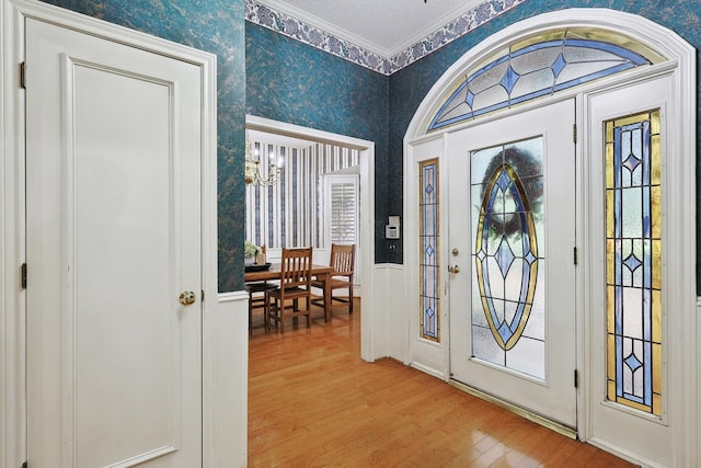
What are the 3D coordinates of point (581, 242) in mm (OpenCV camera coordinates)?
(1418, 54, 2064)

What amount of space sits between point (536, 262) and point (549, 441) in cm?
110

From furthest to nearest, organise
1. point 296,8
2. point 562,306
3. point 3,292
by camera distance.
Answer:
point 296,8 → point 562,306 → point 3,292

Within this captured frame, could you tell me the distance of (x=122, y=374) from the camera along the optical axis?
5.01 feet

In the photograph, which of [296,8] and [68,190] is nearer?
[68,190]

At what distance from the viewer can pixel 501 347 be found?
251 centimetres

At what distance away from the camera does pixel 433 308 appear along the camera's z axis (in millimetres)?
3057

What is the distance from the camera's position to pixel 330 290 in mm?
4898

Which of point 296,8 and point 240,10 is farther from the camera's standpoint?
point 296,8

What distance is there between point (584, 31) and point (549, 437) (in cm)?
252

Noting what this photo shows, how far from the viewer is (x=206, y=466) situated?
1703 mm

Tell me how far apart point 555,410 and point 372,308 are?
1.64m

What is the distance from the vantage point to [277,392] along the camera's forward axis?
8.76 ft

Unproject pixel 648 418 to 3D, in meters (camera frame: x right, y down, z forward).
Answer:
(1.61, 0.99, 1.82)

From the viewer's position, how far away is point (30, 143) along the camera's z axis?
1331 mm

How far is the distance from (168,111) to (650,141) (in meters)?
2.50

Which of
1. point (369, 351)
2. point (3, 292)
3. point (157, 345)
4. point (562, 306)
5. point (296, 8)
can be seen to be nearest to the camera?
point (3, 292)

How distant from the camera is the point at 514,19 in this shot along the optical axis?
2.41 m

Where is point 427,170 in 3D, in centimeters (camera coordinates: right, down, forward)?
(71, -58, 309)

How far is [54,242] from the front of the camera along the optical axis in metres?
1.38

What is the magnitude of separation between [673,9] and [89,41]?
2.83 metres

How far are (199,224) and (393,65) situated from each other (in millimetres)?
2675

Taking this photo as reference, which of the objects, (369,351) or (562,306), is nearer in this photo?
(562,306)
